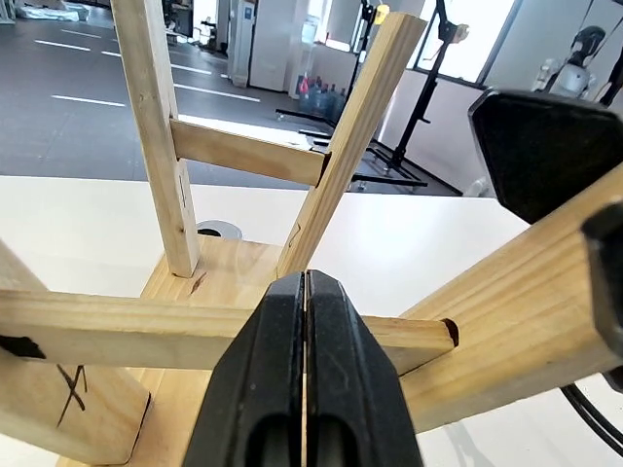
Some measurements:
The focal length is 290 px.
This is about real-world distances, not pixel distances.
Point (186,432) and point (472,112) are 21 cm apart.
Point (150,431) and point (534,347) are 20 cm apart.
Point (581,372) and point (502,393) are 2 cm apart.
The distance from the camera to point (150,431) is 18 cm.
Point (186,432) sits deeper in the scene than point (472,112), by 10 cm.
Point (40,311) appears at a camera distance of 8 cm.
